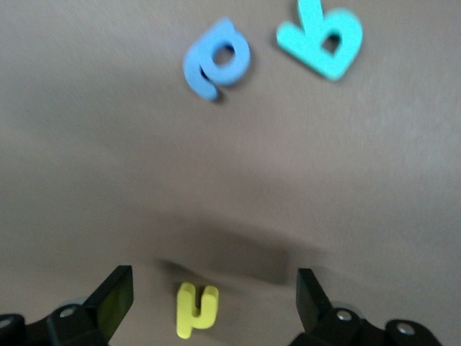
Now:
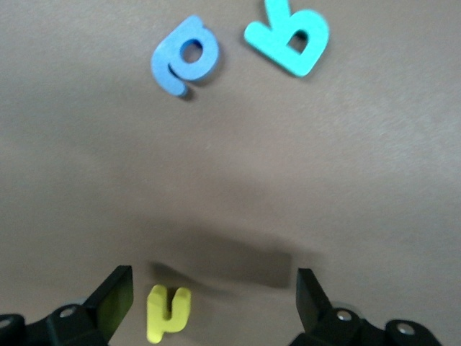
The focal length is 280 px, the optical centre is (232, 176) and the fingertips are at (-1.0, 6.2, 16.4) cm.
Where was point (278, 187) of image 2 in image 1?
[305, 188]
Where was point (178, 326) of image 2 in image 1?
[207, 323]
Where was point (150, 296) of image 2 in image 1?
[179, 293]
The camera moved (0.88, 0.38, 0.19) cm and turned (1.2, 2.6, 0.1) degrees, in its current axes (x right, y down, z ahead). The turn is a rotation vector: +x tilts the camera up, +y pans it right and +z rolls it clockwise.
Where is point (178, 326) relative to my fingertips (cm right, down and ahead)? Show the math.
In image 1: (207, 323)
Lens distortion: small
With the camera's turn undone = (207, 323) rotated by (-1.2, -2.6, -0.1) degrees = (194, 331)
Disparity in x = 194 − 178 = 16 px
Pixels from centre = 194 − 232 = -38 px
Depth = (focal length × move right − pixels from centre × move ahead) / disparity = (280 × 0.88 − (-38) × 0.19) / 16 = (246.4 − (-7.22)) / 16 = 253.62 / 16 = 15.9 cm
Right of the camera = (x − centre x) × depth / focal length = (178 − 232) × 15.9 / 280 = -3.1 cm
Down from the camera = (y − centre y) × depth / focal length = (326 − 176) × 15.9 / 280 = 8.5 cm
Offset = (right, down, depth) − fingertips = (-3.1, 8.5, 15.9) − (-1.0, 6.2, 16.4) = (-2.1, 2.3, -0.5) cm
Is that point where the fingertips would close? no
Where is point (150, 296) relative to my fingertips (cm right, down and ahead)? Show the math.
In image 1: (179, 293)
Lens distortion: small, but there's too little parallax to triangulate reliably
Depth by eye ≈ 15.6 cm
Right of the camera = (x − centre x) × depth / focal length = (150 − 232) × 15.6 / 280 = -4.6 cm
Down from the camera = (y − centre y) × depth / focal length = (296 − 176) × 15.6 / 280 = 6.7 cm
Offset = (right, down, depth) − fingertips = (-4.6, 6.7, 15.6) − (-1.0, 6.2, 16.4) = (-3.6, 0.5, -0.8) cm
Is that point where the fingertips would close? maybe
